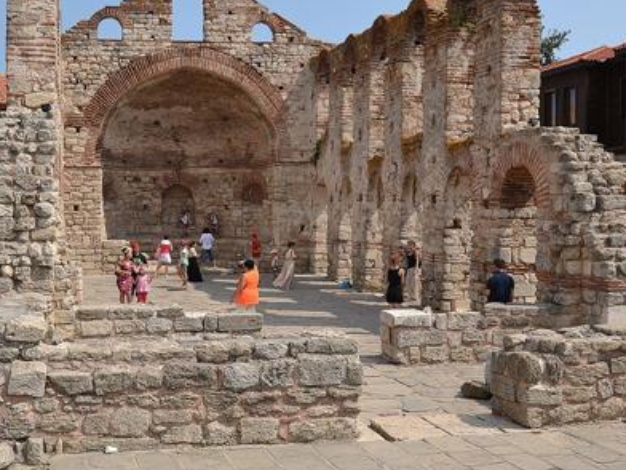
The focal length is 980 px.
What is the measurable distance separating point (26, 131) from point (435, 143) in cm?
970

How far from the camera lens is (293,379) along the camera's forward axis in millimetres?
8524

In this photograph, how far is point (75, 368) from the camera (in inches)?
326

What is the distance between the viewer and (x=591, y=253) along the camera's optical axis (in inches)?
560

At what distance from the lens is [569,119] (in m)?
33.3

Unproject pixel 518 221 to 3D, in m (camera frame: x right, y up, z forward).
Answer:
(3.71, 0.25, 17.76)

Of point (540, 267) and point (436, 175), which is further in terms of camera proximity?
point (436, 175)

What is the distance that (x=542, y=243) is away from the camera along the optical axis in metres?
15.4

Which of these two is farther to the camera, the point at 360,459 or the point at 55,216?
the point at 55,216

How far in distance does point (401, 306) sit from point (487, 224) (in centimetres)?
402

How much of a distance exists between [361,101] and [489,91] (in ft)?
28.7

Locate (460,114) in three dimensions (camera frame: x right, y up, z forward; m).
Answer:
(3.14, 2.57, 20.83)

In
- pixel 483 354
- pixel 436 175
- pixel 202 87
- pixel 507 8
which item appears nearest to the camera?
pixel 483 354

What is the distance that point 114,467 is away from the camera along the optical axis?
766cm

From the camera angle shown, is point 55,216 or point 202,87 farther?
point 202,87

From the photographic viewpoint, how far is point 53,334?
36.9 ft

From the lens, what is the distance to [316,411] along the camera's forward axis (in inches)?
339

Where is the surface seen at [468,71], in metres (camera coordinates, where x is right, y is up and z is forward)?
(3.29, 3.46, 20.68)

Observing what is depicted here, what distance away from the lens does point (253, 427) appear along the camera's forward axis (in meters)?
8.45

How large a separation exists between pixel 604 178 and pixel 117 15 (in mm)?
20021

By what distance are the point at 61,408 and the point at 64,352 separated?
47cm

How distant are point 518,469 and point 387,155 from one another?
57.4 feet

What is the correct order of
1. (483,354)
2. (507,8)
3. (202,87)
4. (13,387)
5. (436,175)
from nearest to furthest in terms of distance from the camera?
1. (13,387)
2. (483,354)
3. (507,8)
4. (436,175)
5. (202,87)
